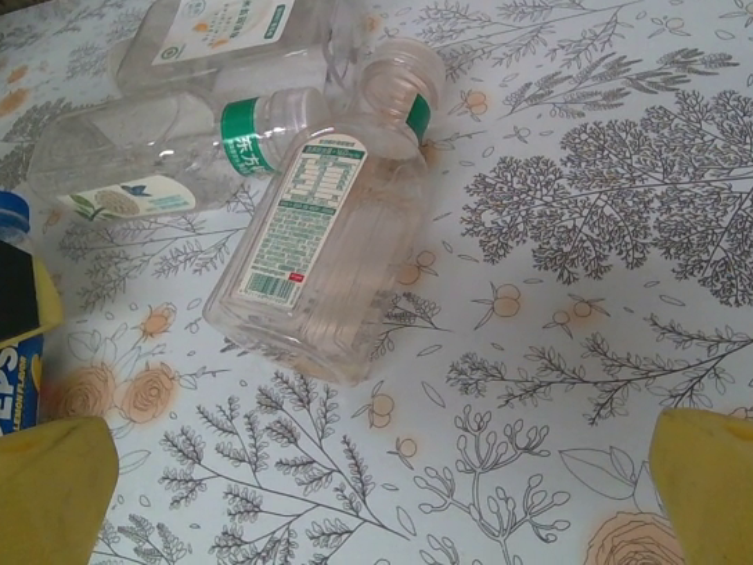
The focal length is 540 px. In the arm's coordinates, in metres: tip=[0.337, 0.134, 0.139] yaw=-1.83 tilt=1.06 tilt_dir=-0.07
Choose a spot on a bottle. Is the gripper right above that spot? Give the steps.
Bottle: pixel (303, 291)
Where the gripper would land: (493, 515)
Error right in the picture ≈ -0.049 m
Error up in the picture ≈ 0.069 m
Picture right, in the arm's axes = (cos(yaw), sin(yaw)) = (cos(-1.83), sin(-1.83)) = (-0.256, -0.967)
Picture up, in the arm's axes = (-sin(yaw), cos(yaw)) = (0.967, -0.256)
Move = error right × picture right + error up × picture up = -0.049 × (-0.256, -0.967) + 0.069 × (0.967, -0.256) = (0.079, 0.030) m
Goal = tip + move = (0.337, 0.134) + (0.079, 0.030) = (0.416, 0.164) m
Distance to move = √(0.079² + 0.030²) = 0.085 m
Lined up (within 0.02 m)? 0.085 ≥ 0.02, so no
